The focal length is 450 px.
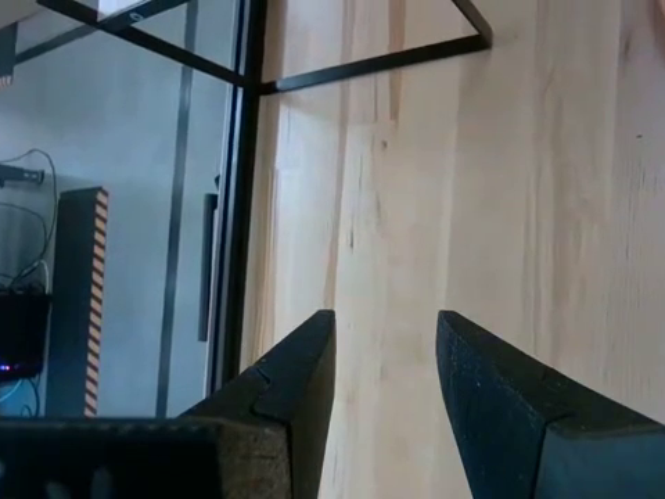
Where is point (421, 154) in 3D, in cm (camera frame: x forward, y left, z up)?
(30.4, -6.1, 6.5)

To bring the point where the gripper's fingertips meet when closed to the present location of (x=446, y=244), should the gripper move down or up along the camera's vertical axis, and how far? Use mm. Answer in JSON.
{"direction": "up", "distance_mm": 23}

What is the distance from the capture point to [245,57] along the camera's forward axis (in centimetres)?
38.9

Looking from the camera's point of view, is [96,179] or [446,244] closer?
[446,244]

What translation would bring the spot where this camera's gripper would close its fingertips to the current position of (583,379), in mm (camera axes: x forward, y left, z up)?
(129, -123, -51)

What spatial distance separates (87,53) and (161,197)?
1054mm

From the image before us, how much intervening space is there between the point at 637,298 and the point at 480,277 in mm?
84

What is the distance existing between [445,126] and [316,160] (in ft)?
0.355

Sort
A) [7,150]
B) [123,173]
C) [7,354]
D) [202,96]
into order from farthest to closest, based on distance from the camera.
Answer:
[7,150]
[7,354]
[123,173]
[202,96]

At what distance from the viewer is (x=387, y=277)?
0.314m

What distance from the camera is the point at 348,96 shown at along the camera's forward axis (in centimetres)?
34.4

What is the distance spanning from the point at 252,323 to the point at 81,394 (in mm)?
2236

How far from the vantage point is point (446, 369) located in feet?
0.307

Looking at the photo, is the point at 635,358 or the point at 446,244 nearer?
the point at 635,358

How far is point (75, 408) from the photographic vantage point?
87.60 inches

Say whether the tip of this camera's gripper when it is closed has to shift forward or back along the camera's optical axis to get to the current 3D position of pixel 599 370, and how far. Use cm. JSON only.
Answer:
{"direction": "forward", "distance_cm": 12.5}

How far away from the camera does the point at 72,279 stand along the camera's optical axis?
2.301m

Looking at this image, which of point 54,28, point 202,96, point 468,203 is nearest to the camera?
point 468,203

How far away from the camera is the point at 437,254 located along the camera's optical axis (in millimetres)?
294

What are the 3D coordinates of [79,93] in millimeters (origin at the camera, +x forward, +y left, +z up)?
(2377, 1312, 810)

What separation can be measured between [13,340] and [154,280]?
1.058m

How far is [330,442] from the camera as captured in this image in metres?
0.334

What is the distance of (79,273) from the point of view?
2.269 m

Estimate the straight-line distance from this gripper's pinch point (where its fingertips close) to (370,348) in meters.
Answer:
0.216

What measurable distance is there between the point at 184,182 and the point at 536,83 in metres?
1.730

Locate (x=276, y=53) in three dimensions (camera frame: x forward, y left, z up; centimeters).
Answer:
(39.2, 4.8, 17.0)
